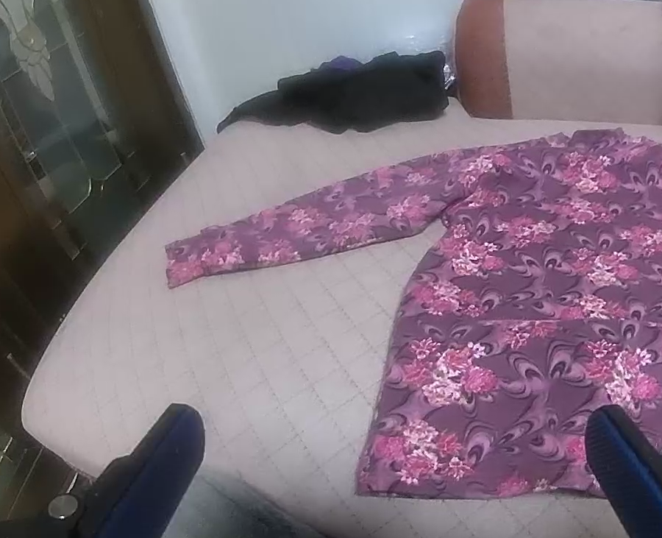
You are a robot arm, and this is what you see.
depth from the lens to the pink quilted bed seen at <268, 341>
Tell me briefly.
About 45.5 centimeters from the camera.
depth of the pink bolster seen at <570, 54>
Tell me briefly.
About 64.6 centimeters from the camera.
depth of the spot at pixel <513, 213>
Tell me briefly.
About 51.2 centimeters from the camera.
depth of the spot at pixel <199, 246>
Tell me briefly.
About 59.2 centimeters from the camera.
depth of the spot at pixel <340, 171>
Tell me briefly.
About 69.4 centimeters from the camera.
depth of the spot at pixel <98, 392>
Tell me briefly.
About 48.4 centimeters from the camera.
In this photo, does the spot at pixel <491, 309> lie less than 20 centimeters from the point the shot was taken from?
no
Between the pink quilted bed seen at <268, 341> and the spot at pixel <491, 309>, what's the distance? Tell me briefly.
Looks like 22.3 centimeters.
